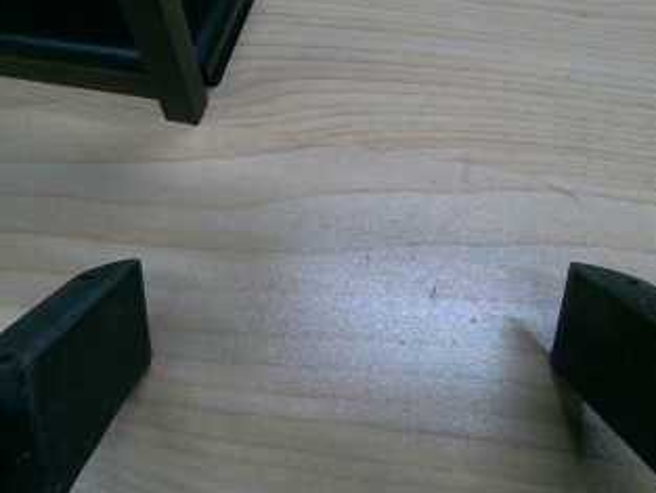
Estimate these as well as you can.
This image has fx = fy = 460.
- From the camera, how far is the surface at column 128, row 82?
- 16.6cm or so.
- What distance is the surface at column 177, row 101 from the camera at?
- I'd say 15.2cm.
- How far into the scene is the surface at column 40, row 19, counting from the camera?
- Roughly 15.9cm from the viewpoint.
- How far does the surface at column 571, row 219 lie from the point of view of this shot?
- Approximately 14.6cm.
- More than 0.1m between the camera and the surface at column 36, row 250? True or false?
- True
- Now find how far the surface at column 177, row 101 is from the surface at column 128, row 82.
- Best guess: 3.0cm.
